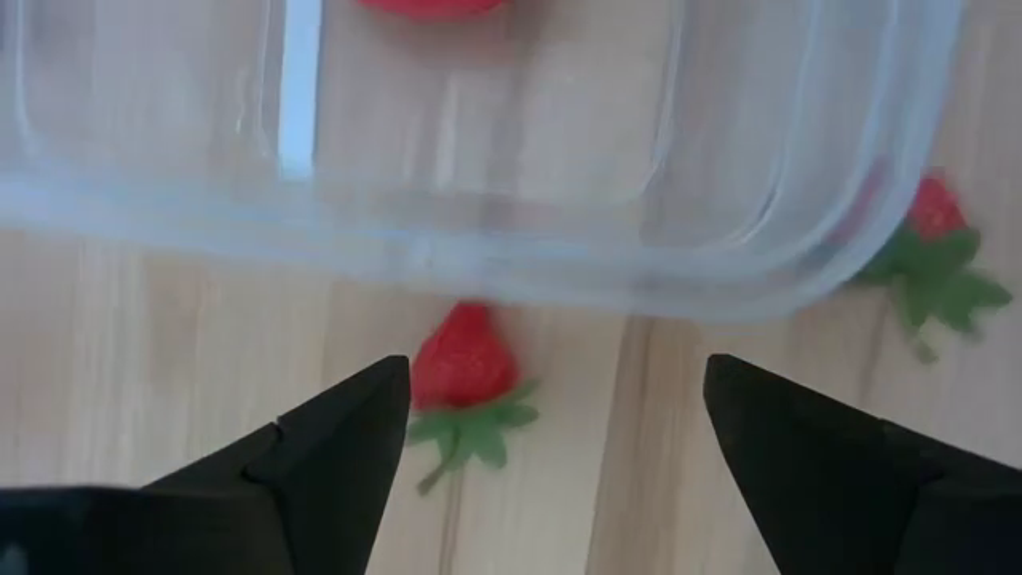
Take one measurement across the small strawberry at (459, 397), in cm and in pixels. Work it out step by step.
Real span ≈ 4.3 cm
Edges: (436, 329), (481, 459)
Span in pixels = √((481 - 436)² + (459 - 329)²) = 138 px
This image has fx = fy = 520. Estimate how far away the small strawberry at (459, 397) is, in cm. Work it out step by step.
Depth = focal length × real span / span in pixels = 520 × 4.3 / 138 = 16.2 cm
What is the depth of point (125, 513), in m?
0.04
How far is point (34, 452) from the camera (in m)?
0.18
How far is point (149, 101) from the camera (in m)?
0.17
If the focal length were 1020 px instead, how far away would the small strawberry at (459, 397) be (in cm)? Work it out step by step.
Depth = focal length × real span / span in pixels = 1020 × 4.3 / 138 = 31.8 cm
